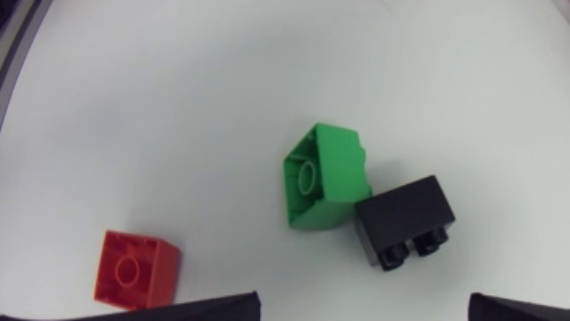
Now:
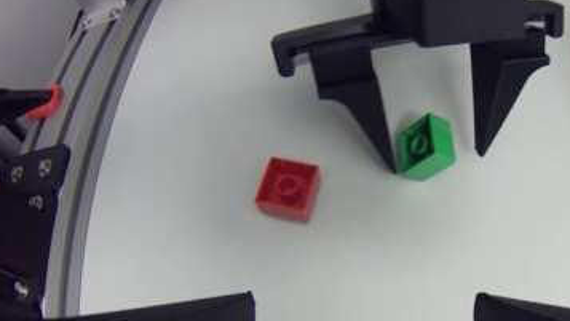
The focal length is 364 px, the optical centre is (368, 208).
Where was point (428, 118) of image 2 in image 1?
[323, 130]
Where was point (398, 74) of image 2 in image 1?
[295, 58]
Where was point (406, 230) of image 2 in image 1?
[312, 311]
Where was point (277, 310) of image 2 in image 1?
out of view
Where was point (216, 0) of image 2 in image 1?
[91, 7]
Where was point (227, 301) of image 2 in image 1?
on the gripper
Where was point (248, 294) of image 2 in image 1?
on the gripper
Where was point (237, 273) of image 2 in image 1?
out of view
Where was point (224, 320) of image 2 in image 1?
on the gripper
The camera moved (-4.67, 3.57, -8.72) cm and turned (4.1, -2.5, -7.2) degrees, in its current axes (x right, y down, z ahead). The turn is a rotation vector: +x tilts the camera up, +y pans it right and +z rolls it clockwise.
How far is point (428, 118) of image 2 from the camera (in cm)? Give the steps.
Match in image 1: (323, 130)
Lens distortion: small
With the camera's turn undone = (323, 130) rotated by (-4.1, 2.5, 7.2) degrees = (348, 153)
Disparity in x = 348 - 428 = -80 px
Pixels from centre = 348 - 368 = -20 px
Depth = (focal length * move right - pixels from centre * move ahead) / disparity = (364 * (-4.67) - (-20) * (-8.72)) / (-80) = (-1699.88 - 174.4) / (-80) = -1874.28 / (-80) = 23.4 cm
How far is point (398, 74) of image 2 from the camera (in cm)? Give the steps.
Match in image 1: (295, 58)
Lens distortion: too large to triangulate
Estimated depth: about 28.2 cm
